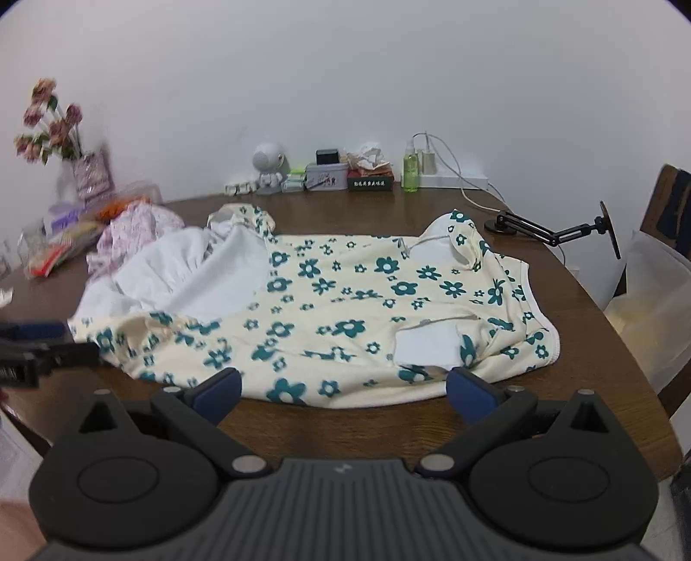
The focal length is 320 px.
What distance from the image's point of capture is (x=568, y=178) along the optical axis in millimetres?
681

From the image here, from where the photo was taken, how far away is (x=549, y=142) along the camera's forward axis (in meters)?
0.644

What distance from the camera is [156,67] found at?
0.655 m

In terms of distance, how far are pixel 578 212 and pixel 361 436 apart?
2.917 ft

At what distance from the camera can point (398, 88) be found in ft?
2.149

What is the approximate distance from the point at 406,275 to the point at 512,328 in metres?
0.150

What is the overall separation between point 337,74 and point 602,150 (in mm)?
739

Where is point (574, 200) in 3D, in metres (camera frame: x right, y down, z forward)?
(0.628, -0.261, 0.705)

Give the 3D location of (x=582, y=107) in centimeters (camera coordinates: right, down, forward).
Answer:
(60.8, -48.6, 56.1)

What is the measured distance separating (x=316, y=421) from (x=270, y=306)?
15.7cm

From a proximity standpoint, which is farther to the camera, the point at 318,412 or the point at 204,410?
the point at 318,412

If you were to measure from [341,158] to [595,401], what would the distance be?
78.1 cm

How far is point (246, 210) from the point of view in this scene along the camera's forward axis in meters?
0.498

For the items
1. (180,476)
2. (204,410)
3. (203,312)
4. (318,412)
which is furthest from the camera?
(203,312)

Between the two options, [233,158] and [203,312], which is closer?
[203,312]

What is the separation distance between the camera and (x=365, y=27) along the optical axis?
0.576 m

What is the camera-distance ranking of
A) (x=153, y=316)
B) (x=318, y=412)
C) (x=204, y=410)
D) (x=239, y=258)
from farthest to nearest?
1. (x=239, y=258)
2. (x=153, y=316)
3. (x=318, y=412)
4. (x=204, y=410)

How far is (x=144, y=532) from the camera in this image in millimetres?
32

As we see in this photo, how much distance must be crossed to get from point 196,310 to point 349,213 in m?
0.344

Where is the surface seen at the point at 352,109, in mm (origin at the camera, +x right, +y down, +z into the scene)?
(10, -453, 700)

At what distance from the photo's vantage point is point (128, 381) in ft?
0.830

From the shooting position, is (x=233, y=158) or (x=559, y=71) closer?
(x=559, y=71)

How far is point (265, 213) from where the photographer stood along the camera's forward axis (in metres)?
0.506
